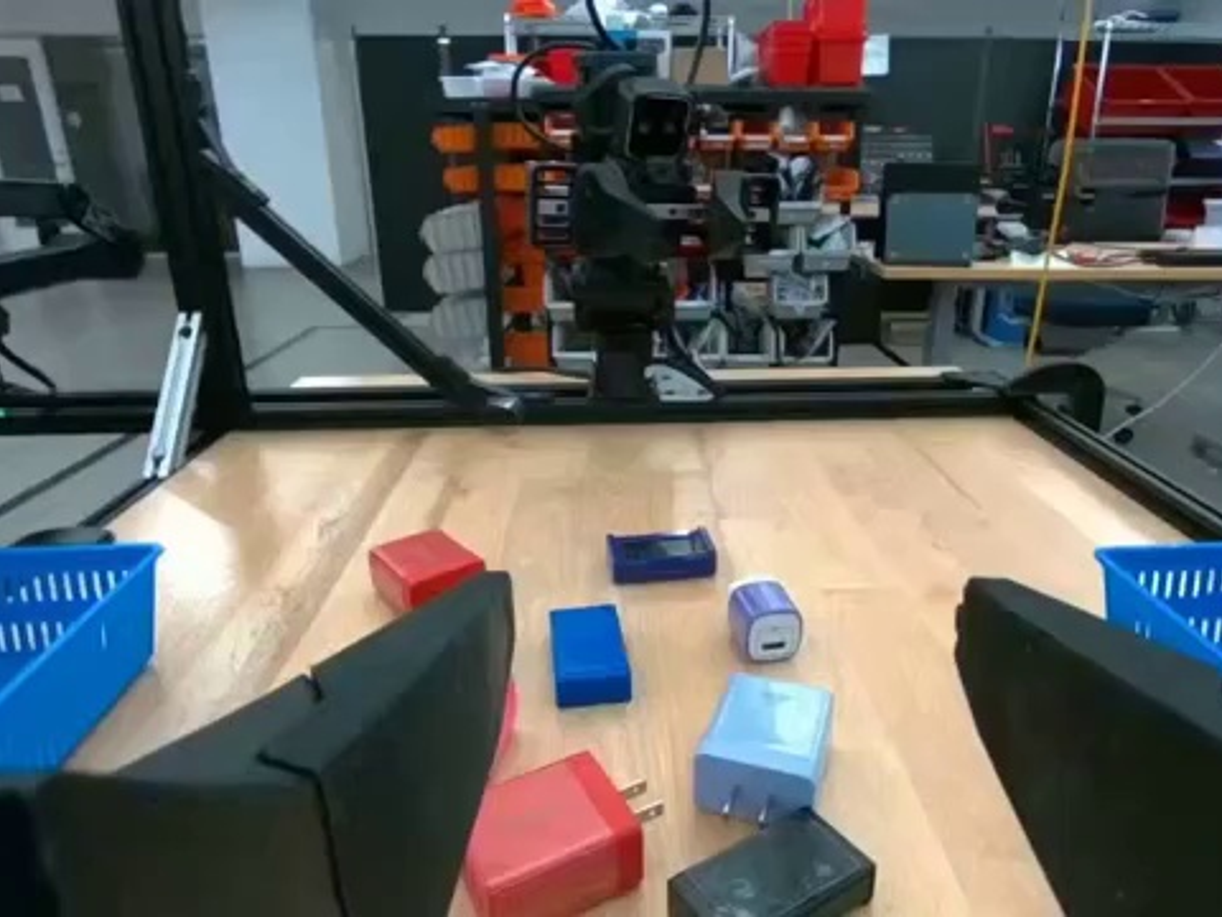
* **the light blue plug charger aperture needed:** 4.7 centimetres
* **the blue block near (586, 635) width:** 3.3 centimetres
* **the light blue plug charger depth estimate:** 30.4 centimetres
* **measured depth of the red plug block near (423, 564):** 44.4 centimetres
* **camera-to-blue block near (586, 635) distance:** 39.8 centimetres
